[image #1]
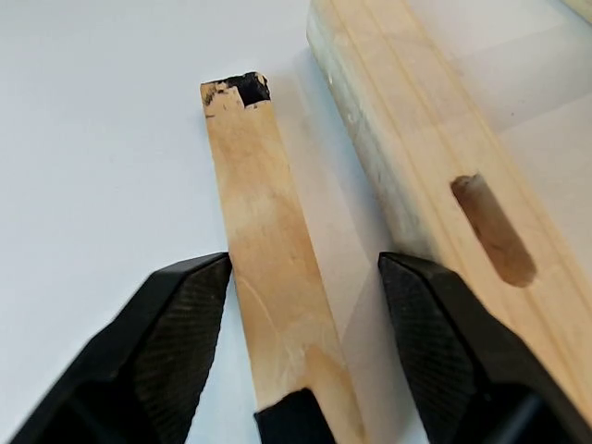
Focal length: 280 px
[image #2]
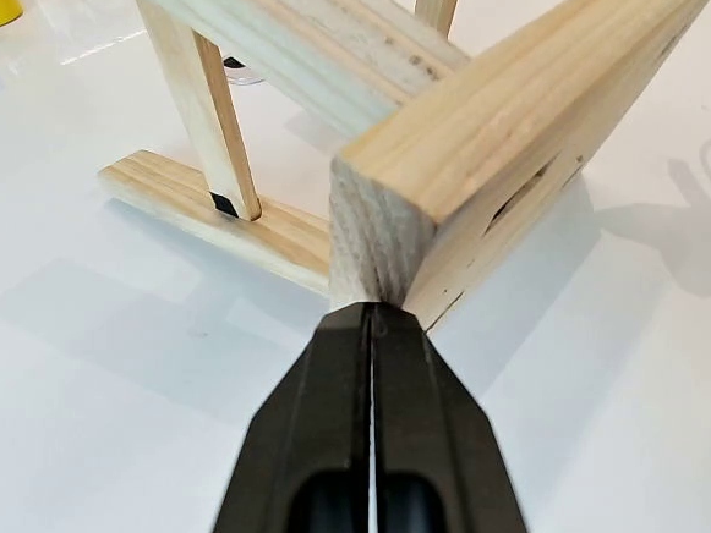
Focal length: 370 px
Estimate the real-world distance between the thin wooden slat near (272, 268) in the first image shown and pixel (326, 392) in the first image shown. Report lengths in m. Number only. 0.039
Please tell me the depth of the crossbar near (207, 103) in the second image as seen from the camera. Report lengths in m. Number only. 0.138
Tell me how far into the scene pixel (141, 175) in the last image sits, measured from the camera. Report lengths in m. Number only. 0.256
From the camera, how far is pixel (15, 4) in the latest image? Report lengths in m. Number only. 0.461
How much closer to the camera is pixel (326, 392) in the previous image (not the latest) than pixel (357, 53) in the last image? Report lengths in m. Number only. 0.027
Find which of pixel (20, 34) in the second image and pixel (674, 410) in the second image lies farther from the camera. pixel (20, 34) in the second image
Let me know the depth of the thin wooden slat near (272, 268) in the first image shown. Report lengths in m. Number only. 0.091
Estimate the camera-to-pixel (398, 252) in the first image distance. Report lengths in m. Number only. 0.102
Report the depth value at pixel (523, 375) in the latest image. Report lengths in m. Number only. 0.190
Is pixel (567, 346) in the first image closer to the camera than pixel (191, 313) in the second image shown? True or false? True
